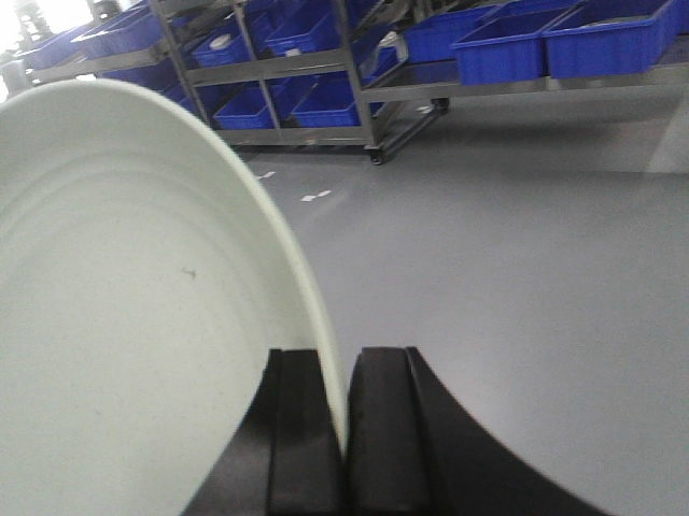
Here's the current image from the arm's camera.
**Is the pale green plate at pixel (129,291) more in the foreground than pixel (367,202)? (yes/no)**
yes

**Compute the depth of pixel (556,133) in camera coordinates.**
approx. 2.51 m

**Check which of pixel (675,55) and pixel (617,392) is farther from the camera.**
pixel (675,55)

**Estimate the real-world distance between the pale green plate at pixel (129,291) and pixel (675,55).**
approx. 2.15 m

